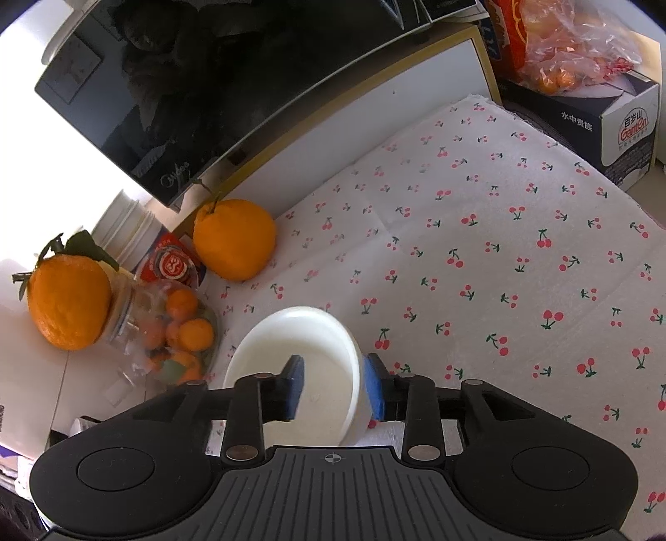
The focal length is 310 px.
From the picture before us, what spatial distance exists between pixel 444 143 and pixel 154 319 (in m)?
0.365

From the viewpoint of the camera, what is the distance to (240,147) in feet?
1.203

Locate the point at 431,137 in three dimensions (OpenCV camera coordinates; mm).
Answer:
(112, -173, 316)

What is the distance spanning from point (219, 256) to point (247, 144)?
0.167m

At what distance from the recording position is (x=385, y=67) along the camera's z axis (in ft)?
0.985

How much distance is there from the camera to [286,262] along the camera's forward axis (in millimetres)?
333

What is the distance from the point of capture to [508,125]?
257 mm

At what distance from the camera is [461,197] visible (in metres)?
0.254

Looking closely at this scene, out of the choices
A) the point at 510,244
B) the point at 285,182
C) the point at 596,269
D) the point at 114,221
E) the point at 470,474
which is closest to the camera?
the point at 470,474

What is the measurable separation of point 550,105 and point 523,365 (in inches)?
18.76

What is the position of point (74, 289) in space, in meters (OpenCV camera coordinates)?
(-0.233, 0.001, 0.206)

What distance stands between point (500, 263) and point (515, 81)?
477mm

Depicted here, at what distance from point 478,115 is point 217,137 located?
0.940 feet

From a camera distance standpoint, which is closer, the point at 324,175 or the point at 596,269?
the point at 596,269

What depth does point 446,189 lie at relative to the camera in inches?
10.55

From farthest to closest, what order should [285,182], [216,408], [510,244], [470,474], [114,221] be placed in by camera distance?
[285,182] > [114,221] > [510,244] > [216,408] > [470,474]

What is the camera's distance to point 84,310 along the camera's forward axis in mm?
212

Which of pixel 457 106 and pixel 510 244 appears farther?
pixel 457 106

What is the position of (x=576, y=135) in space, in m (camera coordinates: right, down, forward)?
(0.401, -0.251, 0.350)

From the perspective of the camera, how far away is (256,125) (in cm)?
27.8

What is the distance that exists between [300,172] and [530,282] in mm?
295

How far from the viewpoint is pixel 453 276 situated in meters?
0.223

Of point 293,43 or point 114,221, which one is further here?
point 114,221
